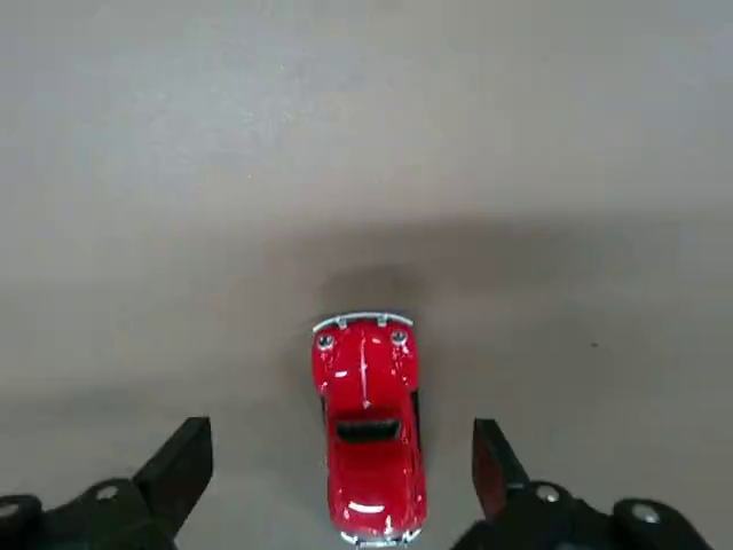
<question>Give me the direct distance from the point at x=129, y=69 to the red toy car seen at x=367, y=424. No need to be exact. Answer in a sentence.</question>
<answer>Going straight from the point at x=129, y=69 to the red toy car seen at x=367, y=424 covers 17 cm.</answer>
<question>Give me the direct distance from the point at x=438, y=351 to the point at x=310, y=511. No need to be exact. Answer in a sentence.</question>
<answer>Going straight from the point at x=438, y=351 to the point at x=310, y=511 covers 11 cm.</answer>
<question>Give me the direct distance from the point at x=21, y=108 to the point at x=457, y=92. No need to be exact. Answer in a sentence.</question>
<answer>Going straight from the point at x=21, y=108 to the point at x=457, y=92 covers 18 cm.</answer>
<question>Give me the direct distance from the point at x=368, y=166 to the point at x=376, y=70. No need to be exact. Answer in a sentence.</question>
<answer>Going straight from the point at x=368, y=166 to the point at x=376, y=70 covers 4 cm.</answer>
